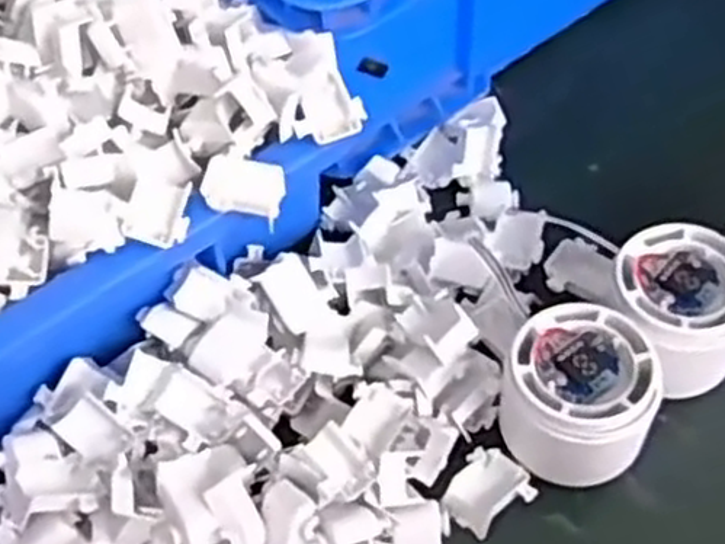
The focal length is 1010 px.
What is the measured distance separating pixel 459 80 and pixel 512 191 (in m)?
0.07

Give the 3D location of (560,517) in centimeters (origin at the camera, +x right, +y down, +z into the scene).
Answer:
(7.8, 9.7, 40.6)

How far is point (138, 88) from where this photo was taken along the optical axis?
41.9cm

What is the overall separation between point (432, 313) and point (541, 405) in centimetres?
6.6

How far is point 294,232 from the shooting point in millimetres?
467

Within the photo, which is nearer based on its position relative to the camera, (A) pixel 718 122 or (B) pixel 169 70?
(B) pixel 169 70

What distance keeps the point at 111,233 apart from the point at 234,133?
0.216 ft

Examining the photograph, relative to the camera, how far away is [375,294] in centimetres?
43.7

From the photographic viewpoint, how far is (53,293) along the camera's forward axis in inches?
15.12

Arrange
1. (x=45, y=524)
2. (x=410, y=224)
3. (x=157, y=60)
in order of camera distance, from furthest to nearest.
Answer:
(x=410, y=224), (x=157, y=60), (x=45, y=524)

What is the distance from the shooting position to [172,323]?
41.7 cm

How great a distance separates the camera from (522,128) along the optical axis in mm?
532

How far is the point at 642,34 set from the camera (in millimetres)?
569

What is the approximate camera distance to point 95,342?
0.41 metres

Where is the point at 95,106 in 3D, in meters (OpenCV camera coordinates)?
(-0.111, -0.069, 0.416)

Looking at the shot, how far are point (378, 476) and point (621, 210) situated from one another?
0.20 metres

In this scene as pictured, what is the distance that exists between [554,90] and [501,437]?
0.701 ft

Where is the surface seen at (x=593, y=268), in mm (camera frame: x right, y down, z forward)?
(99, -2, 442)

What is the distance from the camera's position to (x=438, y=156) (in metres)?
0.51

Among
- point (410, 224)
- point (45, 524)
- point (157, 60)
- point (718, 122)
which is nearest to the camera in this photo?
point (45, 524)

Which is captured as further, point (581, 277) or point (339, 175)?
point (339, 175)

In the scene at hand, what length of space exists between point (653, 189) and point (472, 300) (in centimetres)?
12.3
